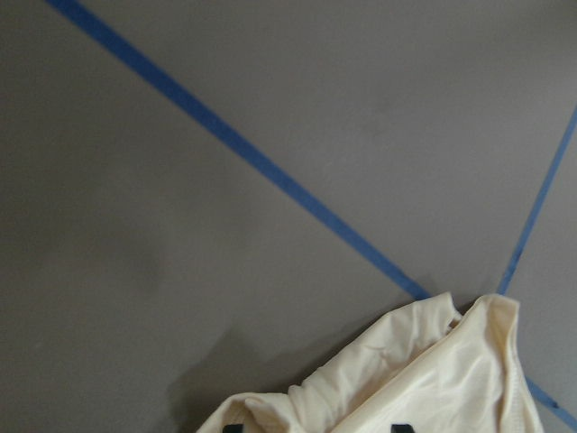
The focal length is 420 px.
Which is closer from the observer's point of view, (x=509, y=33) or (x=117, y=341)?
(x=117, y=341)

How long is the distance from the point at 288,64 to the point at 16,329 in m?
0.193

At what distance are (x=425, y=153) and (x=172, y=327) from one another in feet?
0.653

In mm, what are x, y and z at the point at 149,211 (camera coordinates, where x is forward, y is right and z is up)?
(208, -69, 4)

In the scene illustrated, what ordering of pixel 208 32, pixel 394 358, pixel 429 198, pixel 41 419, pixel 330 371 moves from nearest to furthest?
pixel 41 419
pixel 208 32
pixel 330 371
pixel 394 358
pixel 429 198

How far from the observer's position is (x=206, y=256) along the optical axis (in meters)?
0.221

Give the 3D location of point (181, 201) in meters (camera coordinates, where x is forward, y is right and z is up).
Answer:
(0.215, -0.055, 0.009)

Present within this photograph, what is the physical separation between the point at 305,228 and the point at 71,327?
129mm

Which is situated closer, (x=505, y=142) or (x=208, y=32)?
(x=208, y=32)

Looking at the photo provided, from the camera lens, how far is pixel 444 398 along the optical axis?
278 millimetres

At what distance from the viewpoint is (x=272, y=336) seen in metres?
0.236

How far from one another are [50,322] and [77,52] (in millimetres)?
123

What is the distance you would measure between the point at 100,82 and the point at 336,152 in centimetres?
13.5

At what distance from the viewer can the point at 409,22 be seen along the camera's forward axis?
0.287 m

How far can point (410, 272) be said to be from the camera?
28.5 cm

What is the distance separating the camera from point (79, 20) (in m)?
0.191

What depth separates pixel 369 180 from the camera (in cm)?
26.7

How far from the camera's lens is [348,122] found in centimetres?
26.2

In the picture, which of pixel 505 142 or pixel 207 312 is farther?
pixel 505 142

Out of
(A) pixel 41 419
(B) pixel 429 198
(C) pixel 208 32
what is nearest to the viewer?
(A) pixel 41 419

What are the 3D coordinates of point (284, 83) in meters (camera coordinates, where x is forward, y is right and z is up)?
(0.242, -0.003, 0.078)

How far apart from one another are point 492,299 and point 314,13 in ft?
0.790

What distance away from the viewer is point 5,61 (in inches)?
7.03
